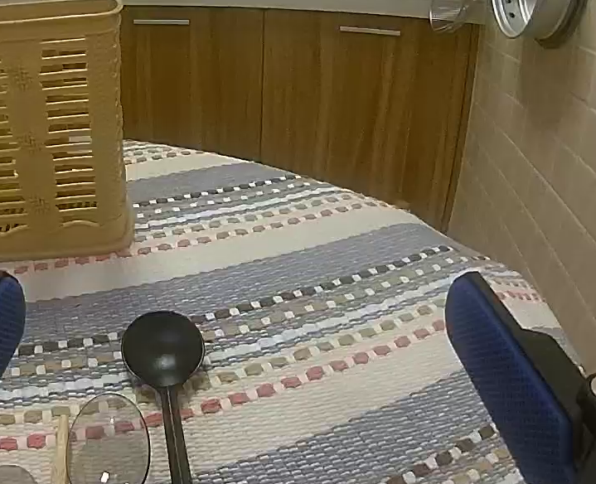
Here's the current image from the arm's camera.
Prompt: Pixel column 340, row 259 — depth?
Response: 324 millimetres

Prompt: Would you say pixel column 385, row 379 is behind pixel column 162, row 93, depth-wise, from the camera's view?
Response: no

Prompt: I'm trying to tell which is farther from the camera, pixel column 248, row 13 or pixel column 412, row 454.
Response: pixel column 248, row 13

Prompt: So how far away from us is pixel column 457, row 71 in this picture?
Response: 1147 millimetres

Prompt: In the actual world, pixel column 385, row 379 is how far from pixel column 288, row 47?
Response: 1042 millimetres

Prompt: what depth is pixel column 288, row 47 at
Response: 1141 millimetres

